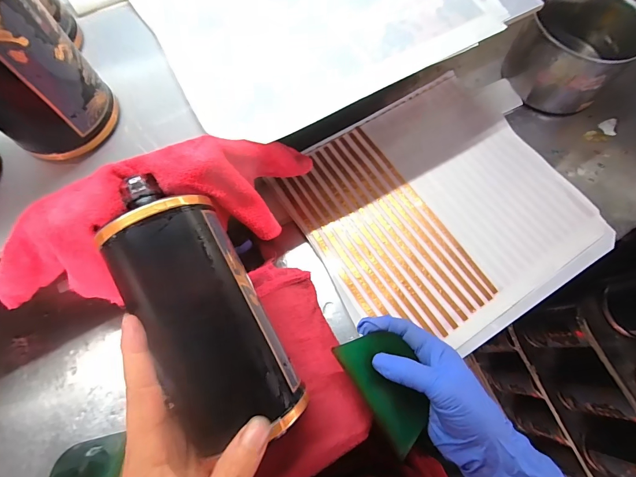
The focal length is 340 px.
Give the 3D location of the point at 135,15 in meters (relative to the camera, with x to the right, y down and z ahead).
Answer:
(-0.172, -0.211, 0.335)

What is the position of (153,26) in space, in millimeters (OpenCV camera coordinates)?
(-152, -197, 329)

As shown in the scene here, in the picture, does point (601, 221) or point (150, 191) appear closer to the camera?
point (150, 191)

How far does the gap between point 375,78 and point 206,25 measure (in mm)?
169

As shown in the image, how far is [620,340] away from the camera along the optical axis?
43.6cm

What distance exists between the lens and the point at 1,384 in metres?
0.333

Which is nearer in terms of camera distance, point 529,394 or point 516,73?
point 516,73

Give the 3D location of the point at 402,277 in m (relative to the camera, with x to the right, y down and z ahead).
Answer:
(0.091, 0.042, 0.360)

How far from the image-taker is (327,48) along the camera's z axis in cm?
32.1

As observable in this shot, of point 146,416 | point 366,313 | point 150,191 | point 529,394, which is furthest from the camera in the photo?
point 529,394

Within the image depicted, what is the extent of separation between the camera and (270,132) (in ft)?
0.944

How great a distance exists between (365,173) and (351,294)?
15.1 cm

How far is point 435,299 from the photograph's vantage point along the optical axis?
35.1 cm

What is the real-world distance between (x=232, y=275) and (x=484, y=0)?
37.1 centimetres

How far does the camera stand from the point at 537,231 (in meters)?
0.377

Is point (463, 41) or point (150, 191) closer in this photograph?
point (150, 191)

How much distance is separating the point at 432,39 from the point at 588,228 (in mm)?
280

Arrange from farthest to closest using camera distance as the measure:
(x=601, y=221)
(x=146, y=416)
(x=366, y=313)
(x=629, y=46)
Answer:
(x=629, y=46) > (x=601, y=221) > (x=366, y=313) > (x=146, y=416)

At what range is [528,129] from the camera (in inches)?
17.72

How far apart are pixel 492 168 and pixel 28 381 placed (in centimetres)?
54.5

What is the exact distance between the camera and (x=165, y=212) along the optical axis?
22.1 centimetres

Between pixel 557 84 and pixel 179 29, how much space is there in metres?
0.444

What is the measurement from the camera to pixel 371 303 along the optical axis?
348 millimetres
